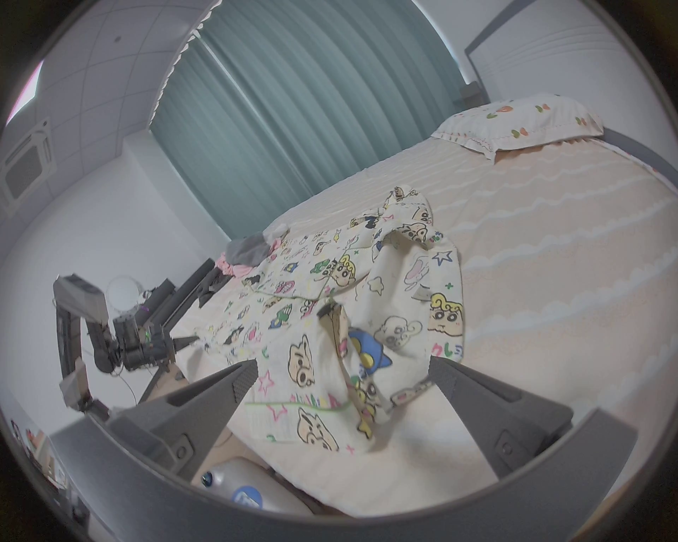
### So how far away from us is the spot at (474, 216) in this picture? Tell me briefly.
Somewhere near 8 in.

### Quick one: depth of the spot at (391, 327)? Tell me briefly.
The spot at (391, 327) sits about 7 in away.

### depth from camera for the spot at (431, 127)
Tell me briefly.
44 in from the camera.

